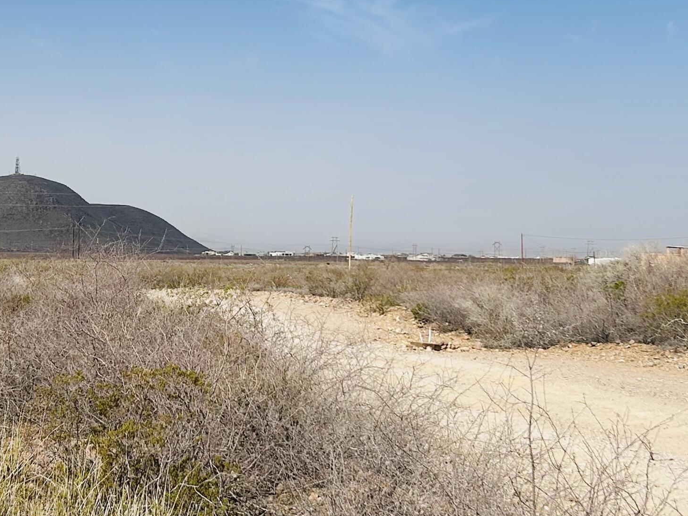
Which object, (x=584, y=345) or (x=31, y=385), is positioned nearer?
(x=31, y=385)

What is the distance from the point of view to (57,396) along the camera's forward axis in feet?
20.6

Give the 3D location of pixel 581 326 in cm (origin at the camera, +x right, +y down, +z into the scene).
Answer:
(434, 124, 1665)

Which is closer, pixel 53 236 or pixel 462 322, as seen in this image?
pixel 462 322

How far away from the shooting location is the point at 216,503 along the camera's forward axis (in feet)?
16.0

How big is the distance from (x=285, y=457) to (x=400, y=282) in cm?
2382

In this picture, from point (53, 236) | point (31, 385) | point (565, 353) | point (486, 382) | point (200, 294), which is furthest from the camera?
point (53, 236)

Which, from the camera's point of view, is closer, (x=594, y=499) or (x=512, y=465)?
(x=594, y=499)

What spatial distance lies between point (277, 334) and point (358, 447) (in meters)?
2.63

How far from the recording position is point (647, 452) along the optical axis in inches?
332

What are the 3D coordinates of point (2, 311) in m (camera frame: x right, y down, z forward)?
(-4.47, 0.74, 10.27)

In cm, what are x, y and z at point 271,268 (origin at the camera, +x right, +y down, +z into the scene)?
(-397, 59, 4389)

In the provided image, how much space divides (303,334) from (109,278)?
260 cm

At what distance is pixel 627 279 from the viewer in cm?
1988

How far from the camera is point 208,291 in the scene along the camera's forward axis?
11110mm

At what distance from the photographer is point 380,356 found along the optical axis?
14.0m

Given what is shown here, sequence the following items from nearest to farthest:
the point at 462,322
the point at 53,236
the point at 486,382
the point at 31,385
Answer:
1. the point at 31,385
2. the point at 486,382
3. the point at 462,322
4. the point at 53,236

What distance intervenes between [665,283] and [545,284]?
369 cm

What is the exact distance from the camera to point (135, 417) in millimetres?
5701

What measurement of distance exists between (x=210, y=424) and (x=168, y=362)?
96 cm

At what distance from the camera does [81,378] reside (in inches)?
251

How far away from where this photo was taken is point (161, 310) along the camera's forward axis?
9.03m

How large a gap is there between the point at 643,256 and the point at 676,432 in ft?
48.5
